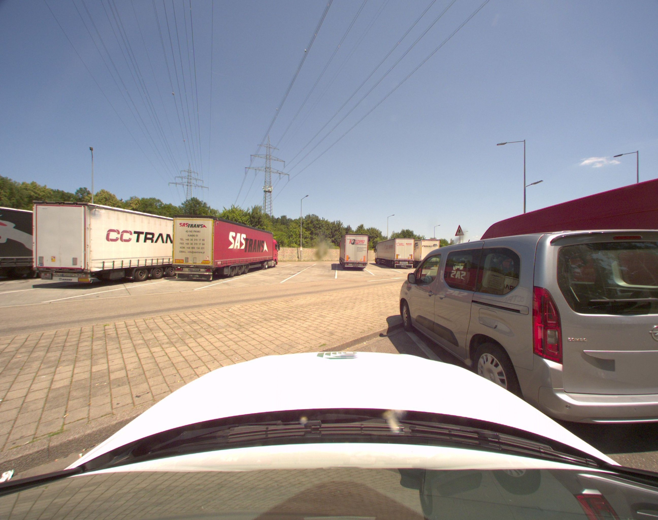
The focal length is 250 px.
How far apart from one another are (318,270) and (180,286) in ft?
48.3

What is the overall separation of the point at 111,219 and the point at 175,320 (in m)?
11.0

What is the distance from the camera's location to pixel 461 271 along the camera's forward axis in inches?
128

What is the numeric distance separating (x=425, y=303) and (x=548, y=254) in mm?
2114

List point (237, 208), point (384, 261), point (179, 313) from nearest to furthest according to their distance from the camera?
point (179, 313) → point (384, 261) → point (237, 208)

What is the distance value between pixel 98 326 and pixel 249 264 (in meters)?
16.5

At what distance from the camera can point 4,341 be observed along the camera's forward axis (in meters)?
4.03

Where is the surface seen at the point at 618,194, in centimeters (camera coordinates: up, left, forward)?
(90, -407, 352)

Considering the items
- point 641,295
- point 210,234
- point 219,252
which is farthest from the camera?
point 219,252

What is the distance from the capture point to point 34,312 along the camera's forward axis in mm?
7264

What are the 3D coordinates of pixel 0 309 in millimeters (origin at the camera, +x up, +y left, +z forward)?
(-1575, 10435, 7713)

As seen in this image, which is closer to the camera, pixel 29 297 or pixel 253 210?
pixel 29 297

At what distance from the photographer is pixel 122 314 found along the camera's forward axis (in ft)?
21.4

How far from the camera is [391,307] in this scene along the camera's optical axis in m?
7.13

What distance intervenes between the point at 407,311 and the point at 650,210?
11.9ft

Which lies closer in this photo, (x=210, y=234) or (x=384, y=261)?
(x=210, y=234)

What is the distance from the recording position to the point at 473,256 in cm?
292

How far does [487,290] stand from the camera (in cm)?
254

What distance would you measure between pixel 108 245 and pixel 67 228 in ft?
5.15

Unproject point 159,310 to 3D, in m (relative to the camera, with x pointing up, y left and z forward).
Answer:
(-1.47, 4.99, 7.04)

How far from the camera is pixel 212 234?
48.9 ft

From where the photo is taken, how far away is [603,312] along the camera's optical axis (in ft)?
6.56

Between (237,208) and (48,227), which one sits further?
(237,208)
